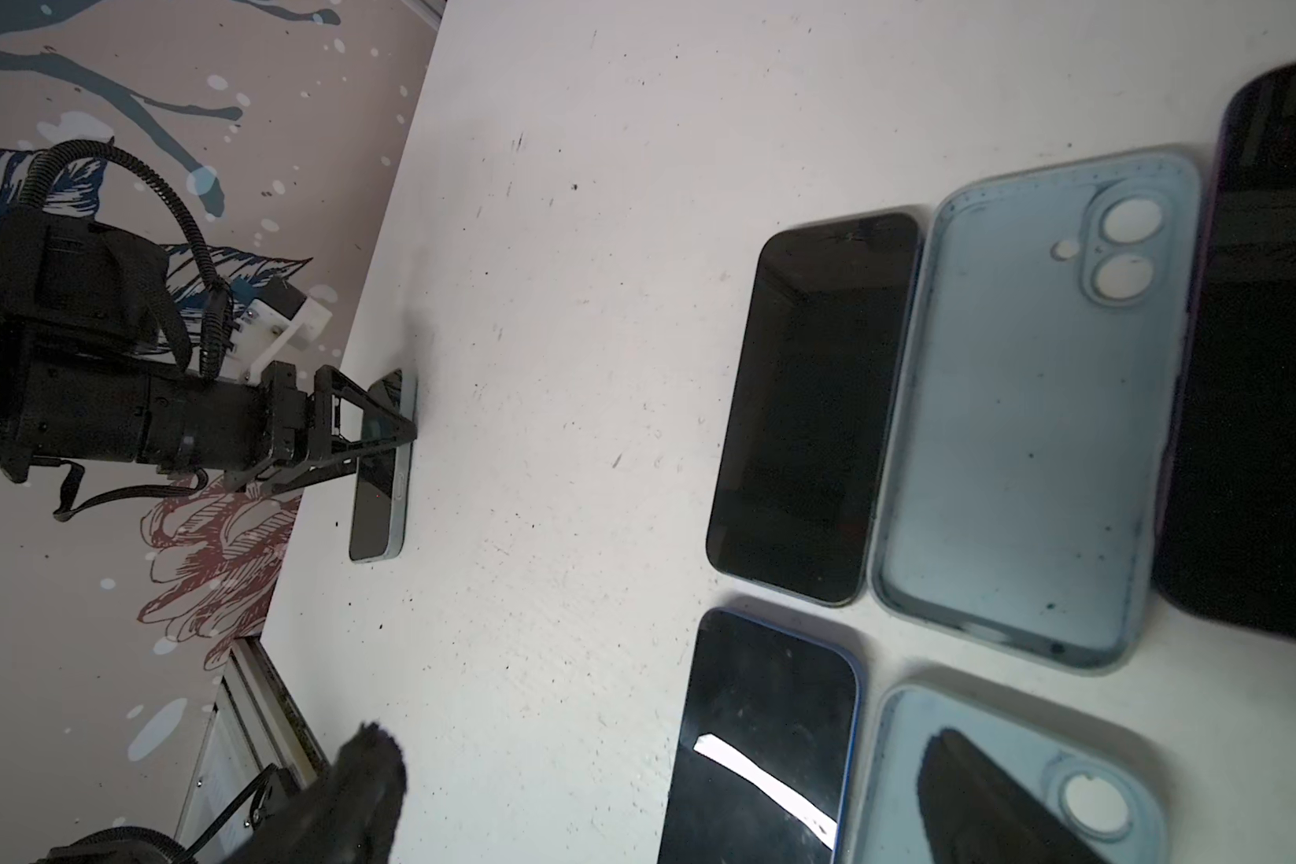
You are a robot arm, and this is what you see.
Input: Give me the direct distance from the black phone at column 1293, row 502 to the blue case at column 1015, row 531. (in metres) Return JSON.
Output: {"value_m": 0.061}
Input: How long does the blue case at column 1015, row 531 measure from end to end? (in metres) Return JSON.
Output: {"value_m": 0.153}
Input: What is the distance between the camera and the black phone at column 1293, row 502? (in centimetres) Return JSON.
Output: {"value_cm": 13.5}
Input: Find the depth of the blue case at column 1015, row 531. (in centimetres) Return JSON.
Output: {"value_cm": 17.3}
